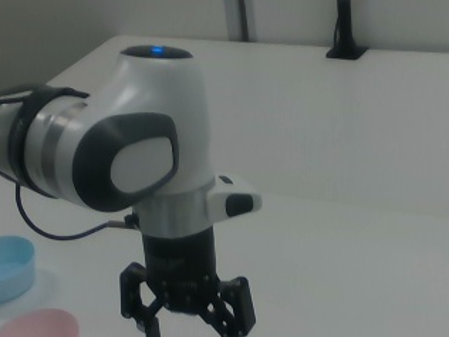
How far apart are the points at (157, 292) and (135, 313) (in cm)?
4.8
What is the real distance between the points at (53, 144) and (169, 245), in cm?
16.9
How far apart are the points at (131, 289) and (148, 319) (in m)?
0.039
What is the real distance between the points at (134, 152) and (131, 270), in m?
0.216
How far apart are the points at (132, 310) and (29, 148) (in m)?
0.253
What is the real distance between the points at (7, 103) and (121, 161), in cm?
13.8
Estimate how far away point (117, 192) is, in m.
0.756
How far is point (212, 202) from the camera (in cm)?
85.3
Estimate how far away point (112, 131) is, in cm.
74.2
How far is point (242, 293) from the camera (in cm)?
89.6
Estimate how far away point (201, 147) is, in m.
0.830
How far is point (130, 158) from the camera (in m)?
0.752
